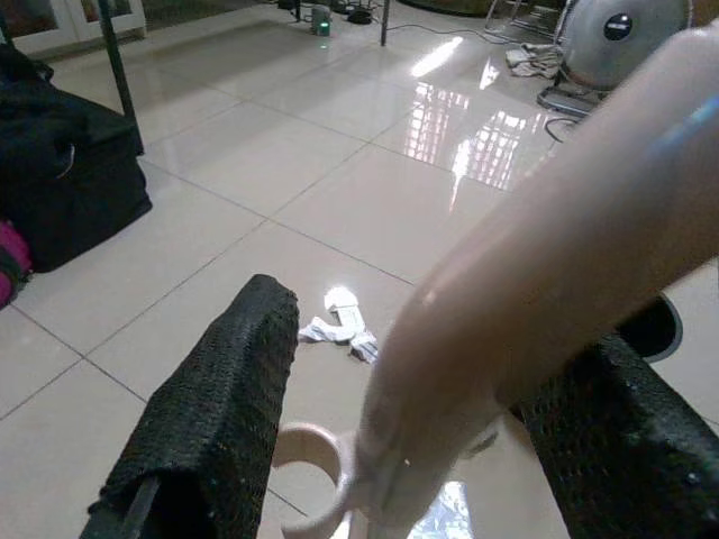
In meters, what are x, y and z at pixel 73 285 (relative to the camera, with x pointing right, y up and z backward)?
(-0.597, -0.038, -0.959)

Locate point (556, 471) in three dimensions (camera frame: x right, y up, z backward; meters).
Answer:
(0.034, -0.034, -0.077)

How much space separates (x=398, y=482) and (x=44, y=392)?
89.3 cm

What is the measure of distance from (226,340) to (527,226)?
0.155ft

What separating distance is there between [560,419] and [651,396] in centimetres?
1.6

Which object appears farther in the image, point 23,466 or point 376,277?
point 376,277

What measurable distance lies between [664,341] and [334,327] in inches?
21.82

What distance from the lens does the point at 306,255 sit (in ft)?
3.520

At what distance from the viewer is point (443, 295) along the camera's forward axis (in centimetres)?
6.7

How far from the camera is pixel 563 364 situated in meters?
0.070

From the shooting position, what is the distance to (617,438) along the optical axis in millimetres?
62

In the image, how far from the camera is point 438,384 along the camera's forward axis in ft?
0.228

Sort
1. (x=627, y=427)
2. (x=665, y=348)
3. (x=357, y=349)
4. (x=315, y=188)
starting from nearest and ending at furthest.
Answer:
1. (x=627, y=427)
2. (x=665, y=348)
3. (x=357, y=349)
4. (x=315, y=188)

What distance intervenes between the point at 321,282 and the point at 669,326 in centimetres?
64.0

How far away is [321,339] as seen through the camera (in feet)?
2.922

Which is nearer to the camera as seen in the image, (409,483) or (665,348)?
(409,483)

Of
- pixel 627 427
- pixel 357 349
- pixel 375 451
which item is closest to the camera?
pixel 627 427

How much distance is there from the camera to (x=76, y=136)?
92.3cm

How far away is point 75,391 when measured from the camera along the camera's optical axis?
79.1cm

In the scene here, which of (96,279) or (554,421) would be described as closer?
(554,421)

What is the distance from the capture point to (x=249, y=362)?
0.220ft

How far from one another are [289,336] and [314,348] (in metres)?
0.804

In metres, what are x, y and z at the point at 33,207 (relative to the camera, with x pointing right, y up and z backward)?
(-0.646, 0.121, -0.909)
